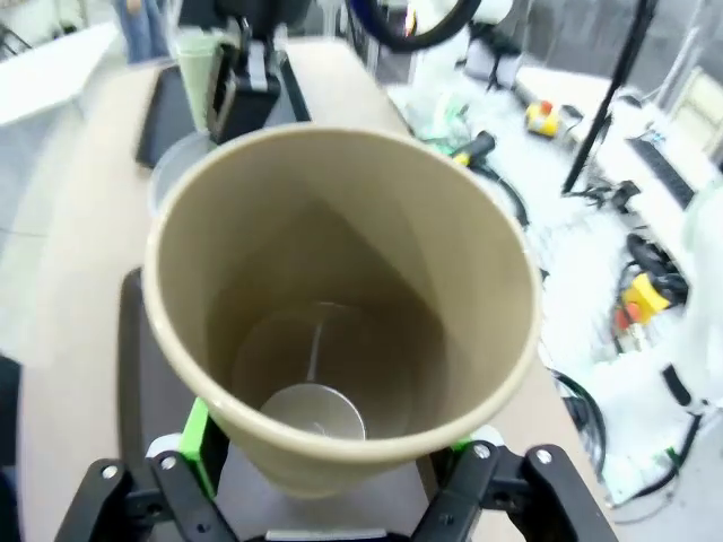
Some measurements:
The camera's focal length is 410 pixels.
What distance separates the spot at pixel 55,505 from the spot at pixel 81,251?
Options: 18.1 cm | 33.2 cm
33.2 cm
Tell me the distance from the viewpoint to the spot at pixel 55,505.
Options: 15.1 cm | 28.9 cm
28.9 cm
Compute the depth of the spot at pixel 672,119 in camera coordinates.
Options: 343.8 cm | 208.6 cm
208.6 cm
Depth estimate for the spot at pixel 48,58, please.
Options: 53.7 cm | 96.7 cm
96.7 cm
Which is nearest the camera out of the spot at pixel 81,251 and the spot at pixel 577,60?
Options: the spot at pixel 81,251 | the spot at pixel 577,60
the spot at pixel 81,251
I'm wondering how far the spot at pixel 75,425 is from the spot at pixel 79,43.
Options: 236.6 cm | 416.7 cm | 134.3 cm
134.3 cm
